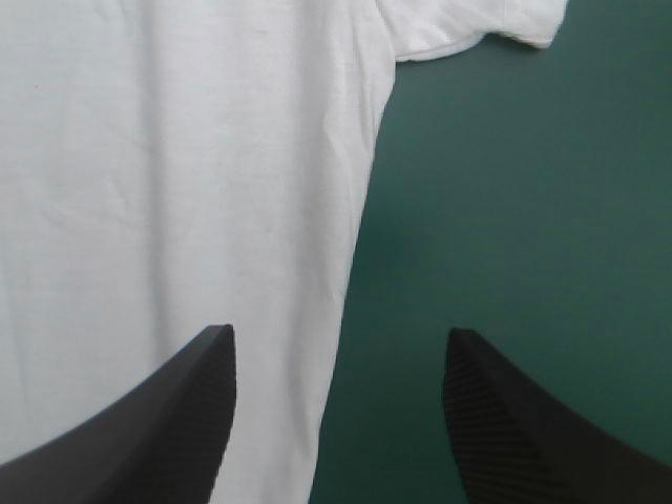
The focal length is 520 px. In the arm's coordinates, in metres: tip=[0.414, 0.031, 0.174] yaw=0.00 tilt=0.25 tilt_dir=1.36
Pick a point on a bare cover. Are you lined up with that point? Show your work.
Bare cover: at (347, 137)
Spot straight below the gripper: (325, 278)
Gap right in the picture ≈ 0.007 m
Gap up in the picture ≈ 0.058 m
Picture right, in the arm's axes = (cos(yaw), sin(yaw)) = (cos(0.00), sin(0.00)) = (1.000, 0.000)
Picture up, in the arm's axes = (-sin(yaw), cos(yaw)) = (0.000, 1.000)
Move = gap right · picture right + gap up · picture up = 0.007 · (1.000, 0.000) + 0.058 · (0.000, 1.000) = (0.007, 0.058) m
Goal = tip + move = (0.414, 0.031) + (0.007, 0.058) = (0.421, 0.089) m
Length of the move = √(0.007² + 0.058²) = 0.058 m
Lined up (within 0.02 m)? 0.058 ≥ 0.02, so no
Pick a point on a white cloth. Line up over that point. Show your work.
White cloth: at (180, 158)
Spot straight below the gripper: (325, 278)
Gap right in the picture ≈ -0.059 m
Gap up in the picture ≈ 0.048 m
Picture right, in the arm's axes = (cos(yaw), sin(yaw)) = (cos(0.00), sin(0.00)) = (1.000, 0.000)
Picture up, in the arm's axes = (-sin(yaw), cos(yaw)) = (0.000, 1.000)
Move = gap right · picture right + gap up · picture up = -0.059 · (1.000, 0.000) + 0.048 · (0.000, 1.000) = (-0.059, 0.048) m
Goal = tip + move = (0.414, 0.031) + (-0.059, 0.048) = (0.355, 0.079) m
Length of the move = √((-0.059)² + 0.048²) = 0.076 m
Already lined up (within 0.02 m)? 0.076 ≥ 0.02, so no
